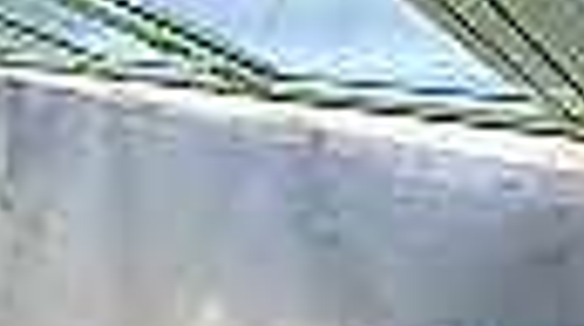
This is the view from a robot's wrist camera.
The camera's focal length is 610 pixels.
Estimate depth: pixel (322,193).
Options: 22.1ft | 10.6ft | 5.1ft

5.1ft

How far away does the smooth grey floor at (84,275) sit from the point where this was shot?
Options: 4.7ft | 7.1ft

7.1ft

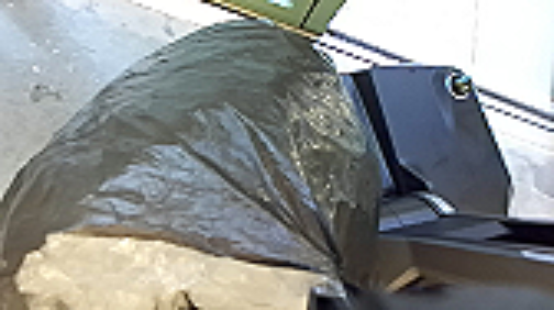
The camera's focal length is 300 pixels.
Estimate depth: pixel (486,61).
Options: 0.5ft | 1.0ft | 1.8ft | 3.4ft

3.4ft

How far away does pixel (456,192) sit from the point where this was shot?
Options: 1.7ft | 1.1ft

1.7ft

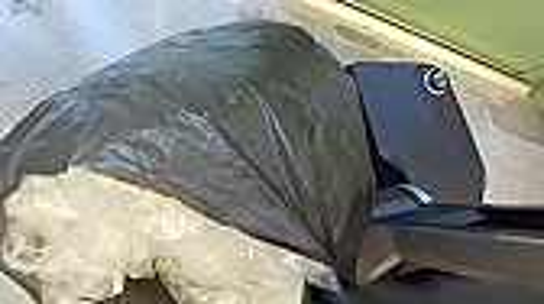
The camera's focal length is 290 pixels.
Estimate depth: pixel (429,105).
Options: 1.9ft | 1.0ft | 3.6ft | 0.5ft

1.9ft

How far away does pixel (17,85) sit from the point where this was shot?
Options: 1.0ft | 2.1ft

2.1ft

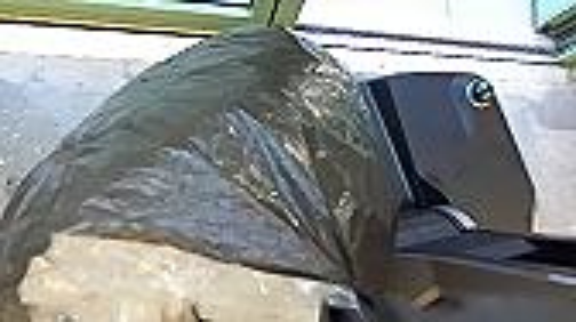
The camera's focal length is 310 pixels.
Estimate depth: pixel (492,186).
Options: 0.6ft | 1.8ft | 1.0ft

1.8ft

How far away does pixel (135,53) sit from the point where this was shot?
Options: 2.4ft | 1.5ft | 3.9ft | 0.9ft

2.4ft

